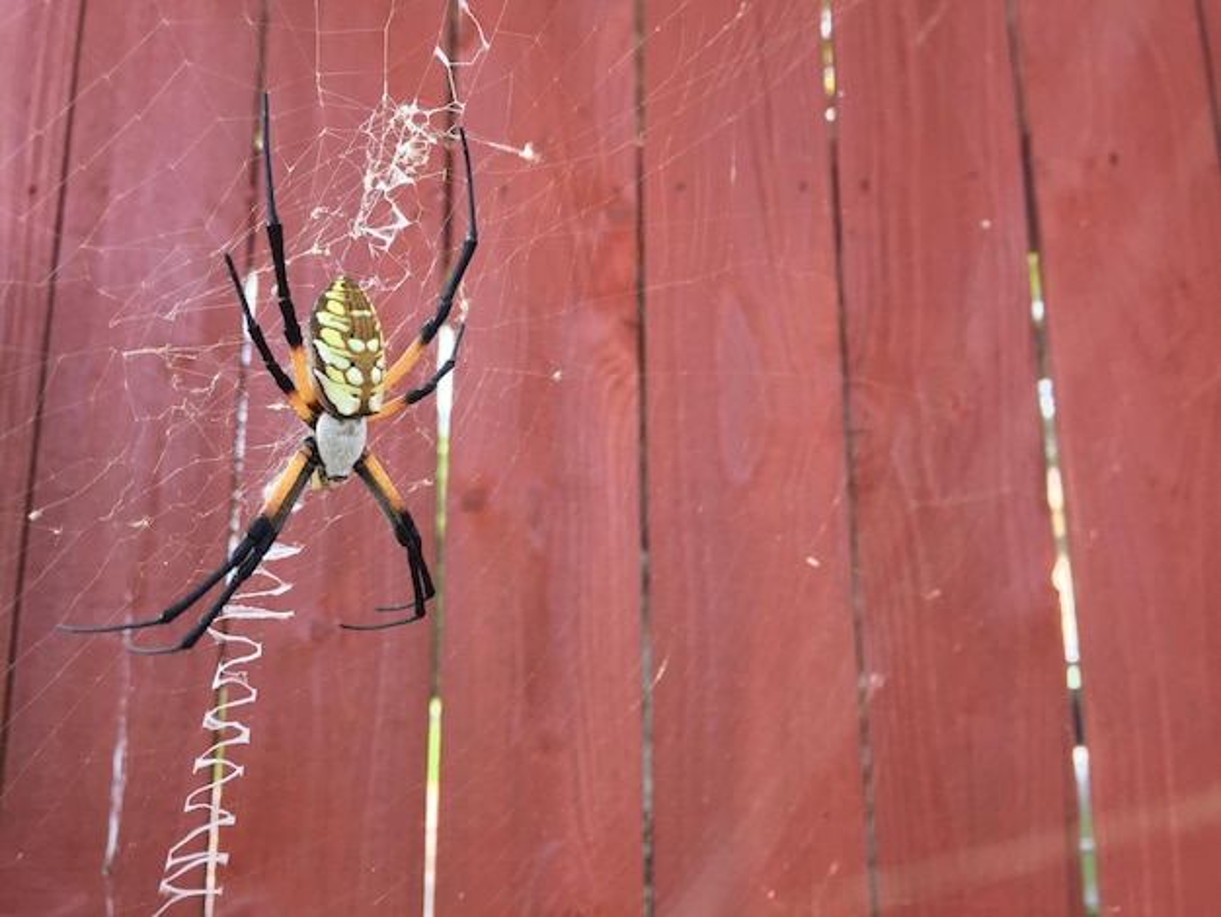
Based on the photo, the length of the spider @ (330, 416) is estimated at 6.6 centimeters.
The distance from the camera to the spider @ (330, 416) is 18.4 centimeters.
